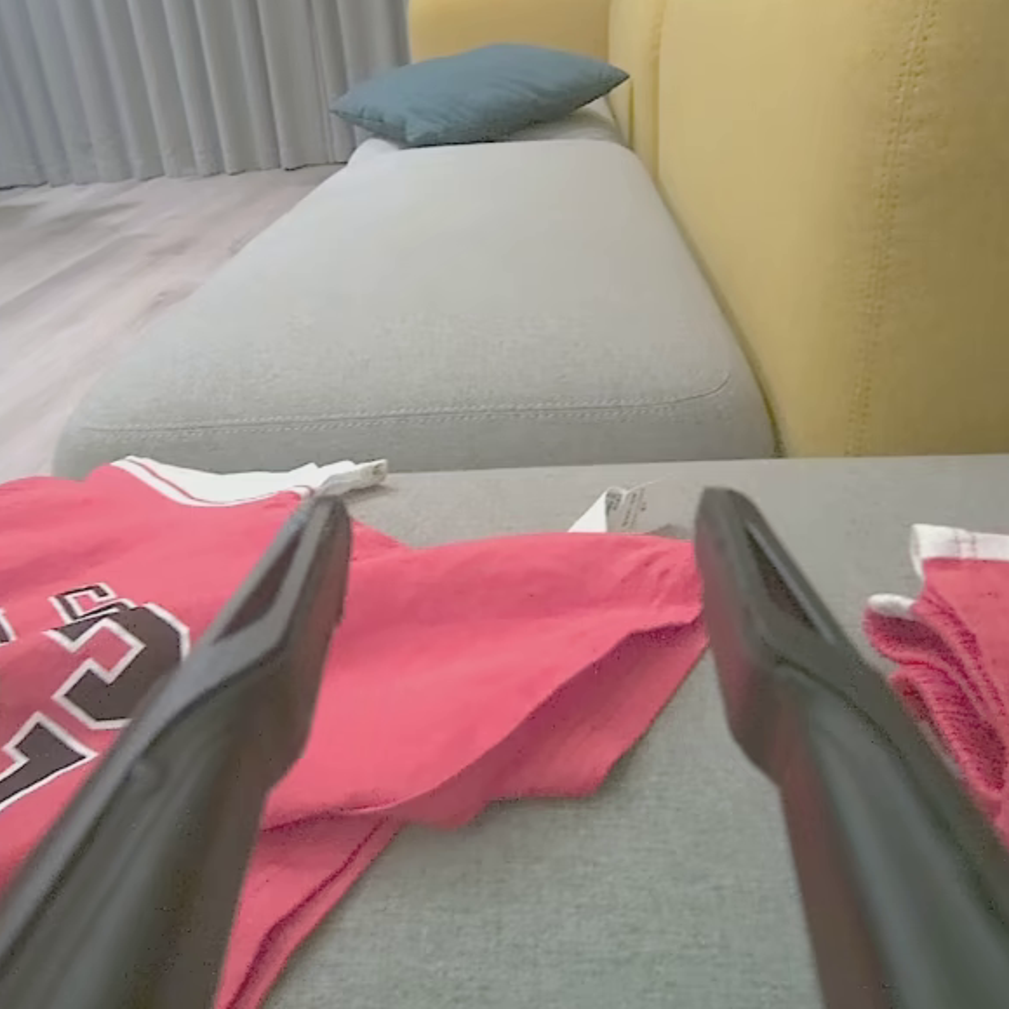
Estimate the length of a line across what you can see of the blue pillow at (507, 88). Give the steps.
Physical size ≈ 51.9 cm
Endpoints: (356, 125), (610, 64)
Size in the image = √((610 − 356)² + (125 − 64)²) = 261 px
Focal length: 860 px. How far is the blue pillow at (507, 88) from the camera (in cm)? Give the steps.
Distance = focal length × physical size / size in the image = 860 × 51.9 / 261 = 171.0 cm
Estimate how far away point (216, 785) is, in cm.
7.2
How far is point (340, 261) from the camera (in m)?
0.858
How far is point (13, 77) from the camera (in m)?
3.552
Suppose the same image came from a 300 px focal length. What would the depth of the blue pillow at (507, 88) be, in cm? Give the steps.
Distance = focal length × physical size / size in the image = 300 × 51.9 / 261 = 59.7 cm
